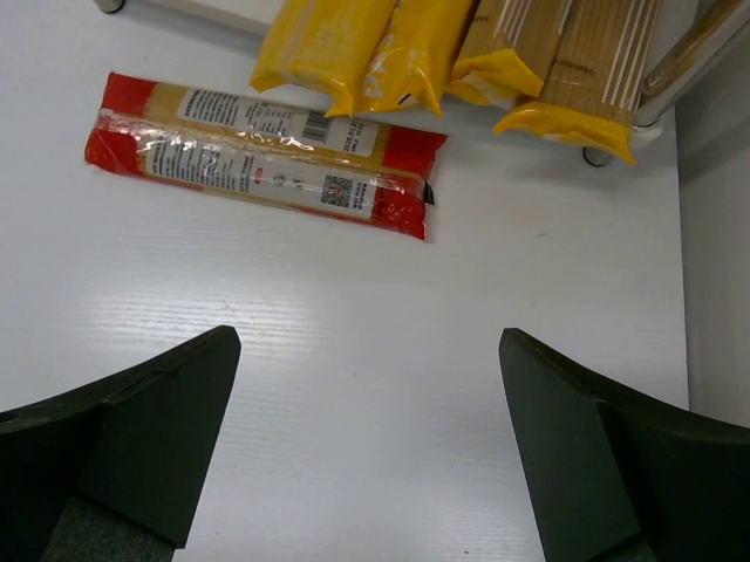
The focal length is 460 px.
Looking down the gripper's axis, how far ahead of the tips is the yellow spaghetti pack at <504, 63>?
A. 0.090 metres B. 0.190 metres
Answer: B
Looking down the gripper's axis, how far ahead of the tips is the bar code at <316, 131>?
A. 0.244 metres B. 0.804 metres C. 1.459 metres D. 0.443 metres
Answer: A
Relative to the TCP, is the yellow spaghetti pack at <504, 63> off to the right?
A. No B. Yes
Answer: B
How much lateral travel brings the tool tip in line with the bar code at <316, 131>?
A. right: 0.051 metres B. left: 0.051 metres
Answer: B
